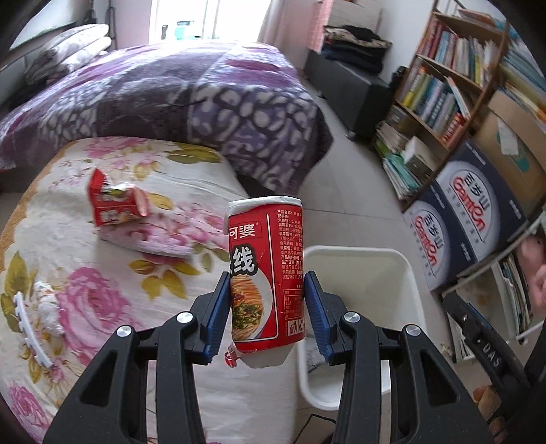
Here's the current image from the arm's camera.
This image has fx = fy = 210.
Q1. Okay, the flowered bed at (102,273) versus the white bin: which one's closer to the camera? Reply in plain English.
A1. The flowered bed is the nearer one.

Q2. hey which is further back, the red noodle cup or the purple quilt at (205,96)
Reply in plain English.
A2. Looks like the purple quilt.

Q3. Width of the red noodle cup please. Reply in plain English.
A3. It's about 39 mm across.

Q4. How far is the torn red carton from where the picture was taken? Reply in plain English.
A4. About 218 mm from the camera.

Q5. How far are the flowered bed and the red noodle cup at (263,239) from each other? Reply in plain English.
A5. Roughly 237 mm in a straight line.

